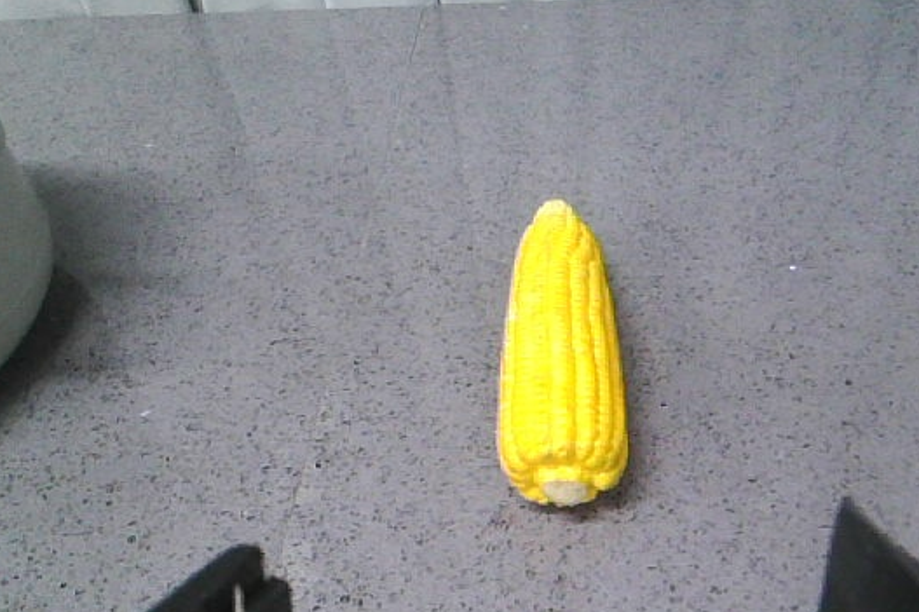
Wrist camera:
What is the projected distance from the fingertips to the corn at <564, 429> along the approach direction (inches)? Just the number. 7.5
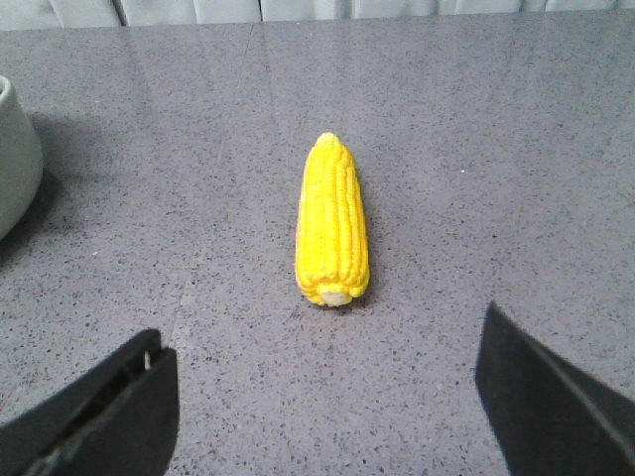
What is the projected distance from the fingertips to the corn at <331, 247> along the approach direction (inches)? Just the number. 8.0
